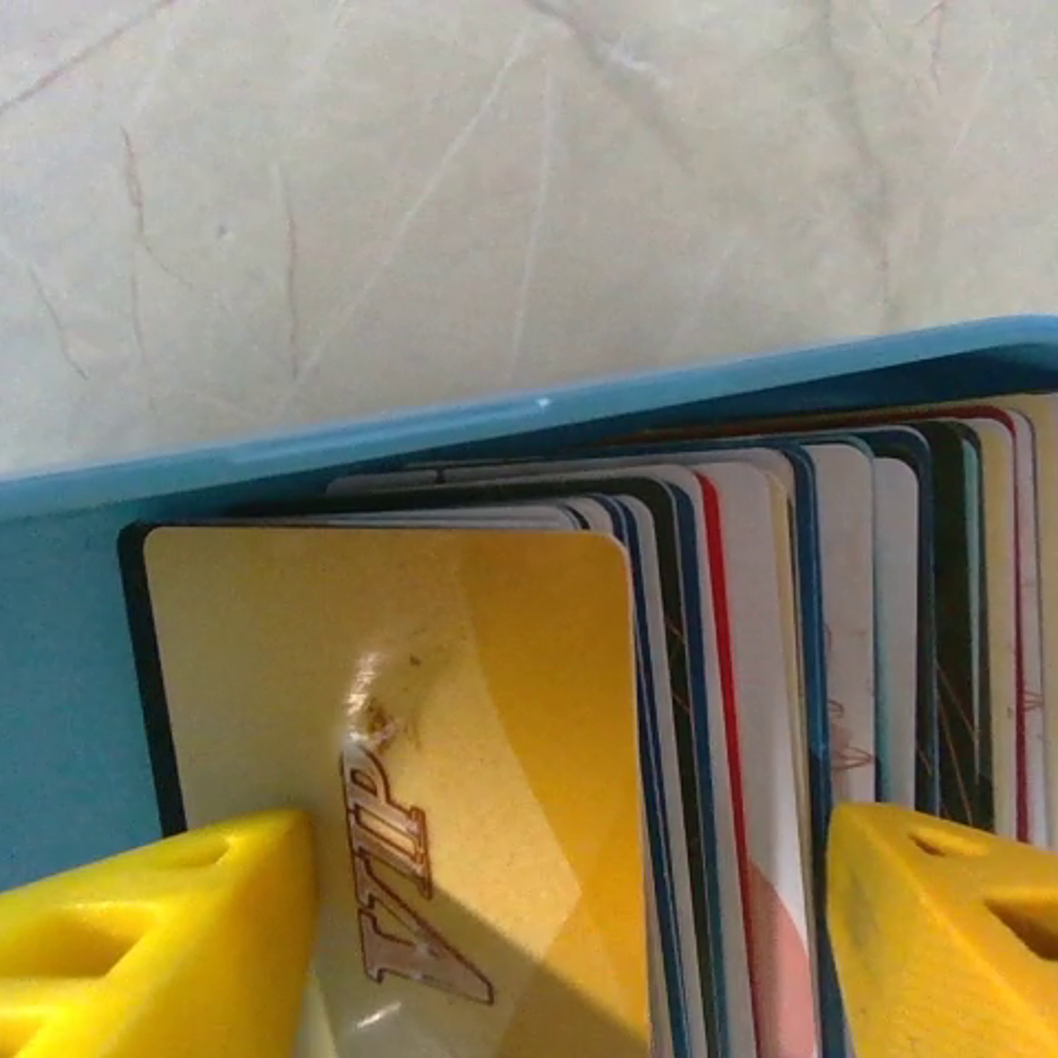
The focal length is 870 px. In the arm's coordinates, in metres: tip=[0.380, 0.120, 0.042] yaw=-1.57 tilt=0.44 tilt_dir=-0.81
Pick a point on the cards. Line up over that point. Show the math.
Cards: at (746, 664)
Where the gripper would land: (570, 858)
Error right in the picture ≈ 0.016 m
Error up in the picture ≈ 0.022 m
Picture right, in the arm's axes = (cos(yaw), sin(yaw)) = (cos(-1.57), sin(-1.57)) = (0.001, -1.000)
Picture up, in the arm's axes = (-sin(yaw), cos(yaw)) = (1.000, 0.001)
Move = error right · picture right + error up · picture up = 0.016 · (0.001, -1.000) + 0.022 · (1.000, 0.001) = (0.022, -0.016) m
Goal = tip + move = (0.380, 0.120) + (0.022, -0.016) = (0.402, 0.104) m
Length of the move = √(0.022² + (-0.016)²) = 0.027 m
Lined up already (within 0.02 m)? 0.027 ≥ 0.02, so no
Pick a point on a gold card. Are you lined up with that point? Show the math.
Gold card: at (415, 728)
Where the gripper would land: (570, 858)
Error right in the picture ≈ -0.016 m
Error up in the picture ≈ 0.017 m
Picture right, in the arm's axes = (cos(yaw), sin(yaw)) = (cos(-1.57), sin(-1.57)) = (0.001, -1.000)
Picture up, in the arm's axes = (-sin(yaw), cos(yaw)) = (1.000, 0.001)
Move = error right · picture right + error up · picture up = -0.016 · (0.001, -1.000) + 0.017 · (1.000, 0.001) = (0.017, 0.016) m
Goal = tip + move = (0.380, 0.120) + (0.017, 0.016) = (0.397, 0.136) m
Length of the move = √(0.017² + 0.016²) = 0.023 m
Lined up (within 0.02 m)? 0.023 ≥ 0.02, so no
